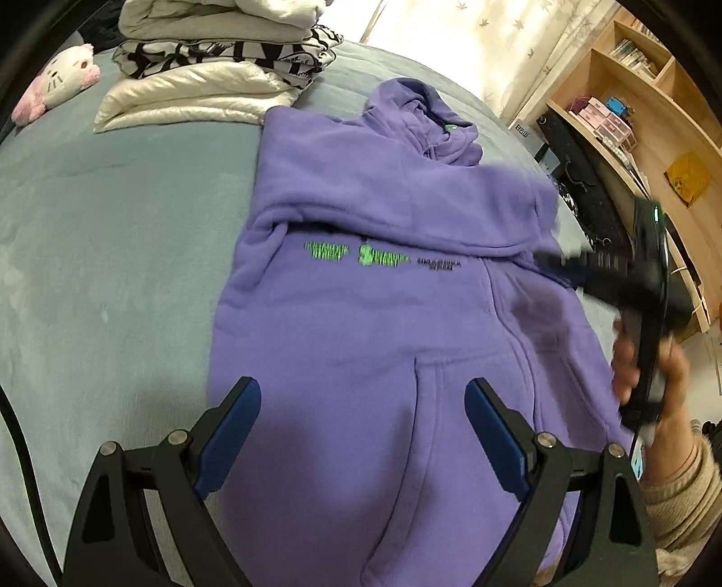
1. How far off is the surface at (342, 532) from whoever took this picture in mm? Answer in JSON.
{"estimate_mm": 110}
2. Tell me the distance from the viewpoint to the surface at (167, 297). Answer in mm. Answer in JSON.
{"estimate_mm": 146}
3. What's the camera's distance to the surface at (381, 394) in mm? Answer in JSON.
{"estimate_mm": 158}
